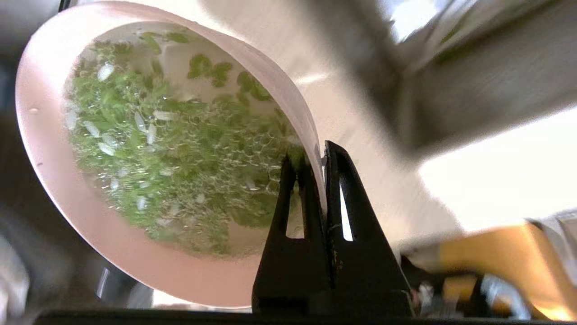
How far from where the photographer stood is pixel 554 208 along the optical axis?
10.20 inches

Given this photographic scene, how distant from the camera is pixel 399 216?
0.32m

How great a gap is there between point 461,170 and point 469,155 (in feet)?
0.06

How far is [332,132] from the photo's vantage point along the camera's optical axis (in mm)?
291

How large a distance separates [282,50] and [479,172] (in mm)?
210

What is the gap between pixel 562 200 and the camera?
25.2 cm

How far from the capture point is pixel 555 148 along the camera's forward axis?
234 millimetres

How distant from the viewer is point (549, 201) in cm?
25.6

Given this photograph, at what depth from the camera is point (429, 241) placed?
32.5cm

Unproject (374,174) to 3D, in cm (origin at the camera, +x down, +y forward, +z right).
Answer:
(1.2, 30.1, 8.7)

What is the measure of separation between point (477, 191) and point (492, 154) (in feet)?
0.14

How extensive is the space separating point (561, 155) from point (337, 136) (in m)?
0.18

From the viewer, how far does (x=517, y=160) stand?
0.25 m

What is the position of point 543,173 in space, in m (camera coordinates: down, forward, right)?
(0.009, 0.246, 0.215)

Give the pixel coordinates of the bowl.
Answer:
[135,252]
